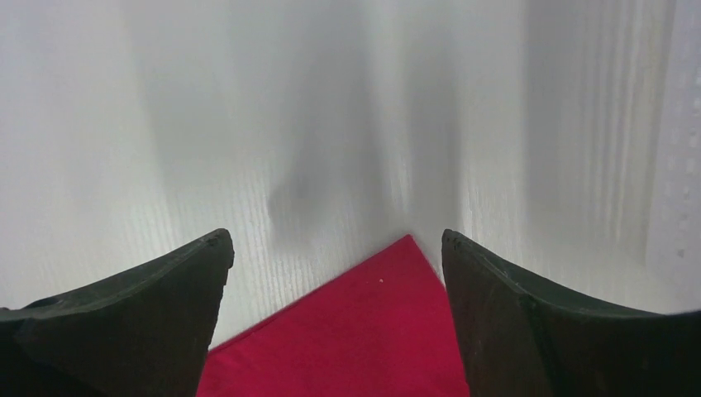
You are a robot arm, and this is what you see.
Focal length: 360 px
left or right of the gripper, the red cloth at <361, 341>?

right

